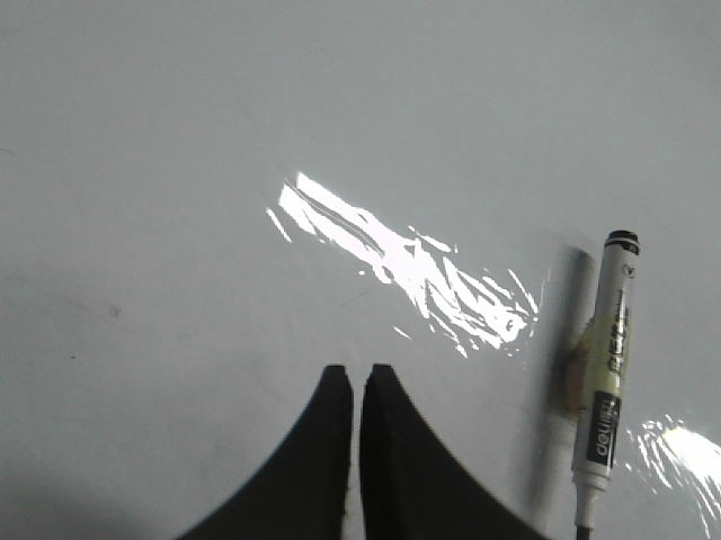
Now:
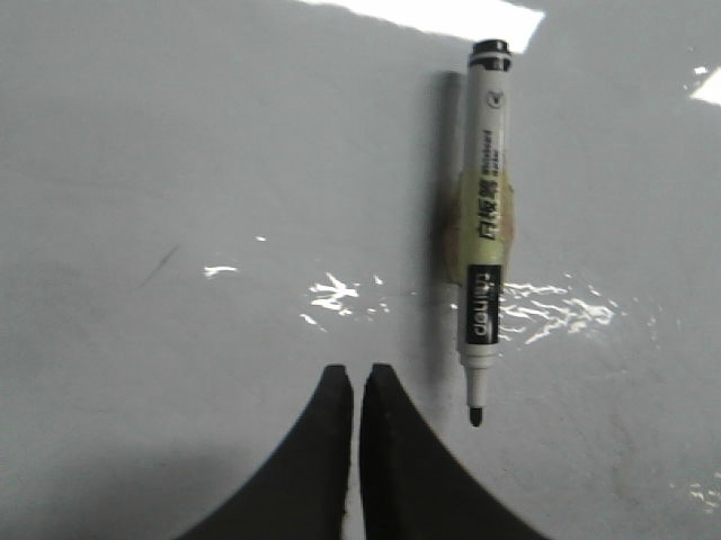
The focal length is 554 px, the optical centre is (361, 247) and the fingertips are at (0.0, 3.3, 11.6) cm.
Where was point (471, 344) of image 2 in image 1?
[591, 461]
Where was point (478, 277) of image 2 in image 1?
[604, 403]
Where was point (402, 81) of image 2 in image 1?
[549, 242]
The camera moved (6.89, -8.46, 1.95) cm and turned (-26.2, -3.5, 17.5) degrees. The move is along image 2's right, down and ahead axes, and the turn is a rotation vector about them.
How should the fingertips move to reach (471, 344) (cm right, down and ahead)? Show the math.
Match in image 1: (591, 461)
Lens distortion: small
With the camera's turn undone = (591, 461) rotated by (26.2, 3.5, -17.5) degrees = (637, 121)
Disparity in y = 121 - 344 = -223 px
Pixels from centre = 121 - 247 = -126 px
Depth = (focal length * move down - pixels from centre * move ahead) / disparity = (554 * (-8.46) - (-126) * 1.95) / (-223) = (-4686.84 - (-245.7)) / (-223) = -4441.14 / (-223) = 19.9 cm
Right of the camera = (x - centre x) * depth / focal length = (471 - 361) * 19.9 / 554 = 4.0 cm
Down from the camera = (y - centre y) * depth / focal length = (344 - 247) * 19.9 / 554 = 3.5 cm
Offset = (right, down, depth) - fingertips = (4.0, 3.5, 19.9) - (0.0, 3.3, 11.6) = (4.0, 0.2, 8.3) cm
Between the fingers? no
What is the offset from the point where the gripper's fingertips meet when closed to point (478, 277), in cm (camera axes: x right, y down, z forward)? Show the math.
Match in image 1: (604, 403)
Lens distortion: small
With the camera's turn undone = (604, 403) rotated by (26.2, 3.5, -17.5) degrees = (645, 60)
Disparity in y = 60 - 277 = -217 px
Pixels from centre = 60 - 247 = -187 px
Depth = (focal length * move down - pixels from centre * move ahead) / disparity = (554 * (-8.46) - (-187) * 1.95) / (-217) = (-4686.84 - (-364.65)) / (-217) = -4322.19 / (-217) = 19.9 cm
Right of the camera = (x - centre x) * depth / focal length = (478 - 361) * 19.9 / 554 = 4.2 cm
Down from the camera = (y - centre y) * depth / focal length = (277 - 247) * 19.9 / 554 = 1.1 cm
Offset = (right, down, depth) - fingertips = (4.2, 1.1, 19.9) - (0.0, 3.3, 11.6) = (4.2, -2.2, 8.3) cm
Between the fingers? no
